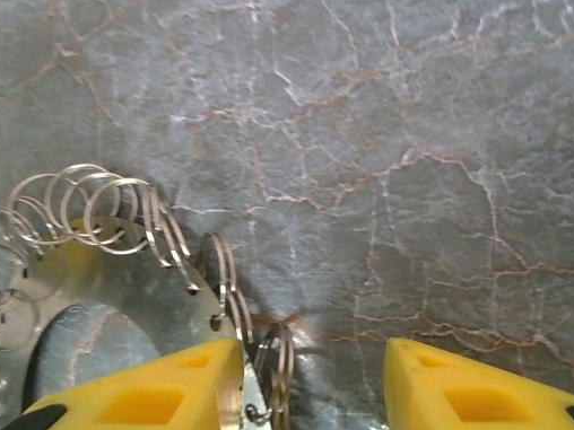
**Question:** Estimate depth: the surface at (53, 240).
A) 15.8 cm B) 10.2 cm C) 4.2 cm D) 6.5 cm
**Answer:** A

**Question:** Q: distance between the surface at (475, 19) and the surface at (209, 158)?
A) 11.1 cm B) 3.4 cm C) 5.1 cm D) 7.5 cm
**Answer:** D

**Question:** Which is further off, the surface at (209, 158) or the surface at (475, 19)?
A) the surface at (475, 19) B) the surface at (209, 158)
**Answer:** B

**Question:** The surface at (267, 191) is less than 7 cm from camera, true?
A) Yes B) No
**Answer:** B

**Question:** Please give distance of the surface at (267, 347) from the surface at (338, 426).
A) 2.5 cm B) 4.8 cm
**Answer:** A

